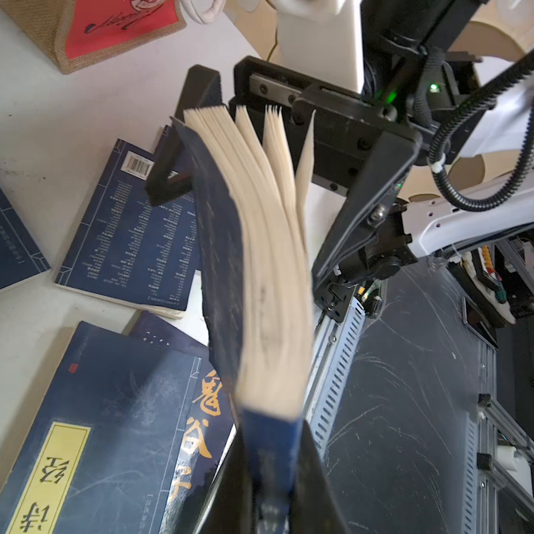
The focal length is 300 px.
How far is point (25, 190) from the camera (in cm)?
31.1
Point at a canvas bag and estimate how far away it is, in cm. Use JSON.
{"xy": [81, 32], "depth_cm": 35.3}
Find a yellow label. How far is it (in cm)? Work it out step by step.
Location: (39, 507)
Opposite edges: (31, 474), (68, 488)
Apparent size = √((68 - 31)² + (488 - 474)²) = 40 px
Actual size ≈ 3.0 cm
Depth = focal length × actual size / apparent size = 300 × 3.0 / 40 = 22.5 cm
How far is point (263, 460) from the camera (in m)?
0.07
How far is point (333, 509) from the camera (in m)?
0.06
